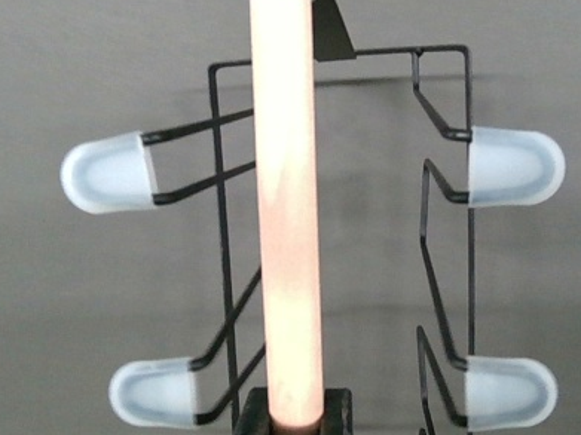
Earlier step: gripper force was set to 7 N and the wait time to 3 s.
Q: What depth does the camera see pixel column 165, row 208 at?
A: about 0.379 m
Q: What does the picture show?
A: It shows a black wire rack with translucent tips on its prongs, partly hidden by a long pale bar, against a grey background.
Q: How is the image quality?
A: The image is somewhat soft and grainy, with the pale bar brightly lit.
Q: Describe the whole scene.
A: A black wire rack with four prongs, each capped with a translucent whitish tip, is set against a plain grey surface. A long, pale, pinkish-tan bar runs down the middle of the view in front of it. Dark parts are visible at the bottom edge around the lower end of the bar.
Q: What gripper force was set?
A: 7 N
